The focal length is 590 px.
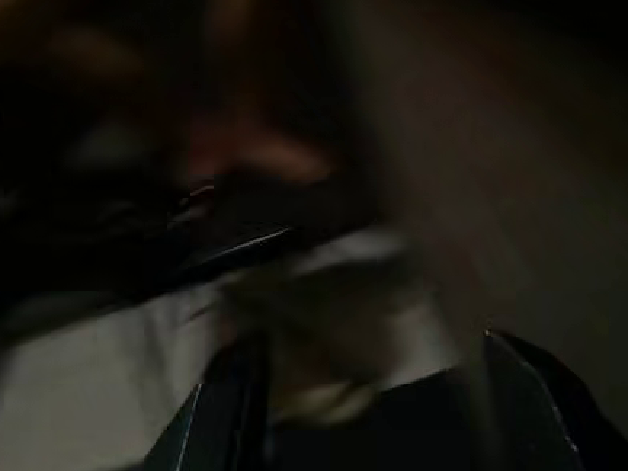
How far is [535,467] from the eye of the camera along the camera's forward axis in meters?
0.080

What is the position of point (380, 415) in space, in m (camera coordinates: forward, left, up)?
(0.897, -0.103, -0.278)

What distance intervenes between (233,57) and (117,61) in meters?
0.182

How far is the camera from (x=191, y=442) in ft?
0.248

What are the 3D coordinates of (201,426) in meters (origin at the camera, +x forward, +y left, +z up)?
(0.078, 0.015, -0.026)

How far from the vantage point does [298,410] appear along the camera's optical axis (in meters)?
0.960

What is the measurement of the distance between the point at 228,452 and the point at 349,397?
0.907 metres

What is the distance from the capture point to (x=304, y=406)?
0.965 meters

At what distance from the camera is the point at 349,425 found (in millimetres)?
903

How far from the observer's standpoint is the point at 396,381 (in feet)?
3.080

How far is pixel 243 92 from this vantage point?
96.6 cm

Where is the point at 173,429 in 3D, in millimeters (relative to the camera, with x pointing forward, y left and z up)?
(79, 19, -26)

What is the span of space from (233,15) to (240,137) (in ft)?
0.634

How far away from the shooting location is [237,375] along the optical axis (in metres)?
0.086

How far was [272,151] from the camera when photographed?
1004 millimetres

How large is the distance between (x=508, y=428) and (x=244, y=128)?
3.081ft
